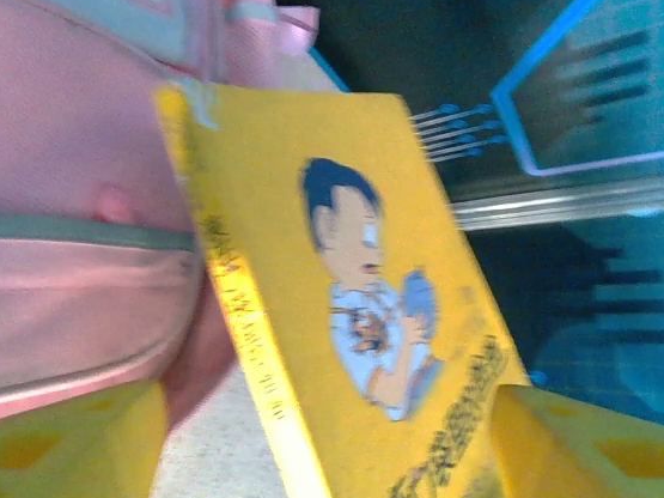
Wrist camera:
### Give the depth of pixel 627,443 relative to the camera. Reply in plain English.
Measured from the camera, pixel 627,443 is 0.071m away.

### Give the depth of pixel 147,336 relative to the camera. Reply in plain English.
Measured from the camera, pixel 147,336 is 0.187m away.

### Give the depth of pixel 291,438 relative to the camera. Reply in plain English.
Measured from the camera, pixel 291,438 is 0.131m away.

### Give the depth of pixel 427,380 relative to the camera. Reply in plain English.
Measured from the camera, pixel 427,380 is 0.186m away.

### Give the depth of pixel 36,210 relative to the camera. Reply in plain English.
Measured from the camera, pixel 36,210 is 0.155m away.

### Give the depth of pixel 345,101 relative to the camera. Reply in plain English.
Measured from the camera, pixel 345,101 is 0.194m away.

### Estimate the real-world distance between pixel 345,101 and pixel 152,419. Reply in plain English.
The distance separating pixel 345,101 and pixel 152,419 is roughly 0.148m.

